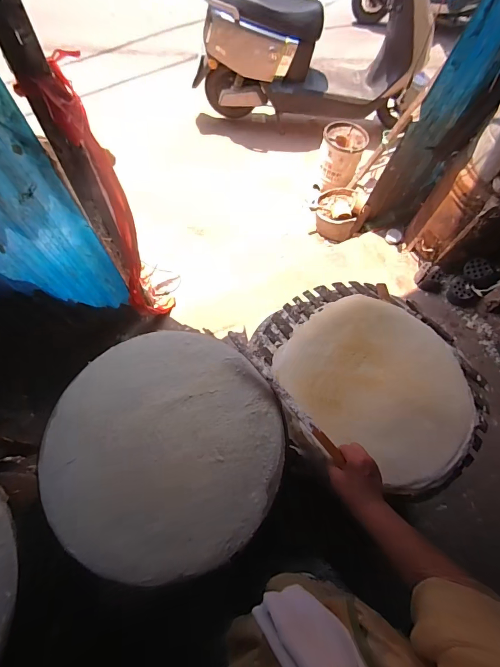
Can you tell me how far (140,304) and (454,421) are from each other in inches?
42.21

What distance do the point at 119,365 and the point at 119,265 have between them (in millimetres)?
695

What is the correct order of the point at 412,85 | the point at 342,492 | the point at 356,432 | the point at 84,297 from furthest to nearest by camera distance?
the point at 412,85, the point at 84,297, the point at 356,432, the point at 342,492

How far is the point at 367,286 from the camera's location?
88.1 centimetres

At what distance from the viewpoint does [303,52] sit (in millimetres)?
2143

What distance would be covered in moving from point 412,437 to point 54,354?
1200mm

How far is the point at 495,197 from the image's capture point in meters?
1.269

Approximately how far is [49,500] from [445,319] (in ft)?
5.517

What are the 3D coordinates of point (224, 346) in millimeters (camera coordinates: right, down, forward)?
(-47, 24, 634)

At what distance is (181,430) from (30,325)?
921 millimetres

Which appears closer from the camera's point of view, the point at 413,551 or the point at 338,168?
the point at 413,551

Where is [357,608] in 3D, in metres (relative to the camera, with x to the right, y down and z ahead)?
(0.108, 0.277, 0.347)

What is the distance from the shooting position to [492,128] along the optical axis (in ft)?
3.989

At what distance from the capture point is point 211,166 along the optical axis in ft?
8.501

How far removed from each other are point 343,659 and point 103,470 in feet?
1.280

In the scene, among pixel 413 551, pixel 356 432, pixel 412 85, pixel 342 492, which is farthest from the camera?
pixel 412 85

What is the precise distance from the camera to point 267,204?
2.459 metres

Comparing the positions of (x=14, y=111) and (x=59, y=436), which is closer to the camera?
(x=59, y=436)

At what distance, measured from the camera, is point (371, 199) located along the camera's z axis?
1714 mm

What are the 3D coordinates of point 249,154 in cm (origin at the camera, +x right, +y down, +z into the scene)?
(-0.2, -132.6, 255.1)

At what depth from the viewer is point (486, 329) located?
1.580 meters

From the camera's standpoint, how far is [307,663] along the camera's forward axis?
0.868ft

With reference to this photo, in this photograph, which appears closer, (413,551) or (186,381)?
(413,551)
